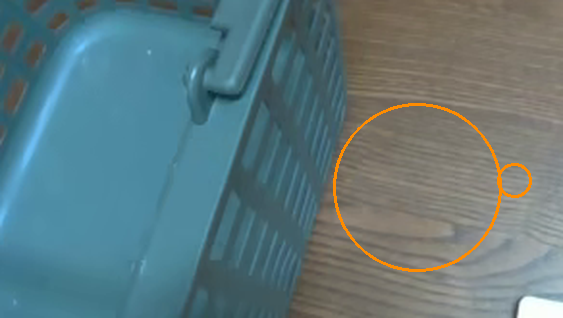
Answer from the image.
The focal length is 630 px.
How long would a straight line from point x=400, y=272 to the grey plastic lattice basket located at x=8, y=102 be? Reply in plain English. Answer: Taking depth into account, point x=400, y=272 and the grey plastic lattice basket located at x=8, y=102 are 0.294 metres apart.
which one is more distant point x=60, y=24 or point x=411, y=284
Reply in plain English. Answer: Comparing point x=60, y=24 with point x=411, y=284, the object at greater depth is point x=60, y=24.
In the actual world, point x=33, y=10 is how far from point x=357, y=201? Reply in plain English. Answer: The segment joining point x=33, y=10 and point x=357, y=201 has a length of 0.259 metres.
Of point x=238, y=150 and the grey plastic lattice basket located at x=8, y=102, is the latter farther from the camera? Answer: yes
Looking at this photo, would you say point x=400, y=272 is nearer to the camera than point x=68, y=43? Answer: yes
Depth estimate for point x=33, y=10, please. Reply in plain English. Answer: The camera depth at point x=33, y=10 is 0.467 metres.
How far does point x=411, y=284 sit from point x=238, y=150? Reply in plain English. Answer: The distance separating point x=238, y=150 and point x=411, y=284 is roughly 0.272 metres.
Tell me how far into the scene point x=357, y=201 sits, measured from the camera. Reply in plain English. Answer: Looking through the camera, point x=357, y=201 is about 0.442 metres away.
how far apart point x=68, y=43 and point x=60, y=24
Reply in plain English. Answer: Point x=68, y=43 and point x=60, y=24 are 0.017 metres apart.
